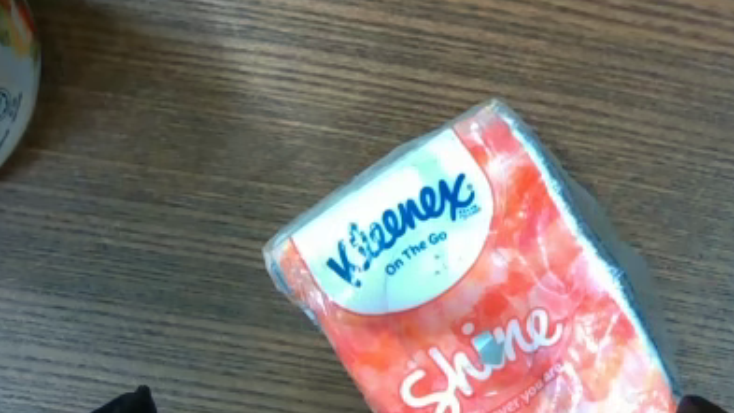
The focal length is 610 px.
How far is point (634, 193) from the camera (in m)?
0.139
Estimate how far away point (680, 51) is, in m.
0.136
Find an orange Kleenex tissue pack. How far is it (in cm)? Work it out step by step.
Location: (473, 316)
Opposite edges: (368, 404), (604, 240)
Size in pixels = √((604 - 368)² + (404 - 240)²) = 287 px
Real size ≈ 5.5 cm
Depth = focal length · real size / size in pixels = 610 · 5.5 / 287 = 11.7 cm
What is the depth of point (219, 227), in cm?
13.8
